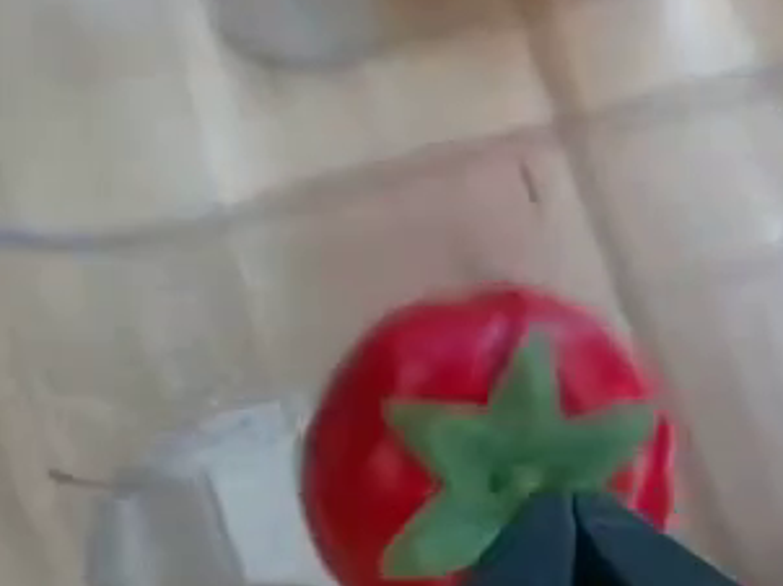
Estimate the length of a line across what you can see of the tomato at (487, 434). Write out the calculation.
True span ≈ 6.4 cm
Endpoints: (304, 510), (642, 371)
Span in the image = √((642 − 304)² + (510 − 371)²) = 365 px
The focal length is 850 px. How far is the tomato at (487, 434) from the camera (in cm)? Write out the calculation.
Distance = focal length × true span / span in the image = 850 × 6.4 / 365 = 14.9 cm
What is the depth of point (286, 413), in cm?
19.8
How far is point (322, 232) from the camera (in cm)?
20.8
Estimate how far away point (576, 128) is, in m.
0.218
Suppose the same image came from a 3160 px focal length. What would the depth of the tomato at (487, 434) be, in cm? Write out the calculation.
Distance = focal length × true span / span in the image = 3160 × 6.4 / 365 = 55.4 cm
